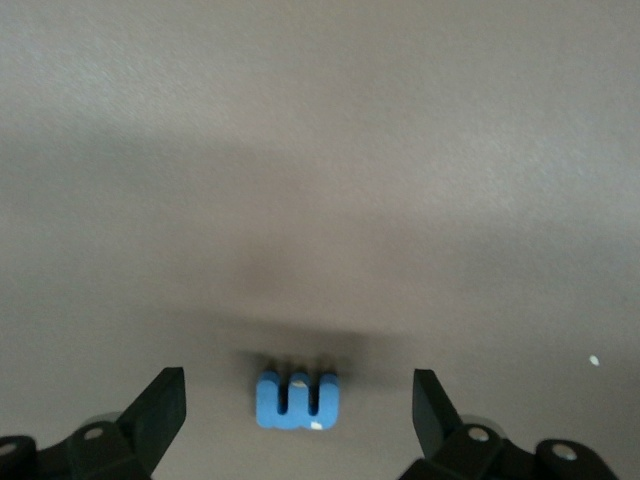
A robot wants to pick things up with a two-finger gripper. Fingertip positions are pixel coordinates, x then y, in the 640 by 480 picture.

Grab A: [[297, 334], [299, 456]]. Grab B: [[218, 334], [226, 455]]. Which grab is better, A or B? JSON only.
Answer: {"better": "A", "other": "misses"}

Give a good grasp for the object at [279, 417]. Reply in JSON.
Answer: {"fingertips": [[297, 440], [298, 353]]}

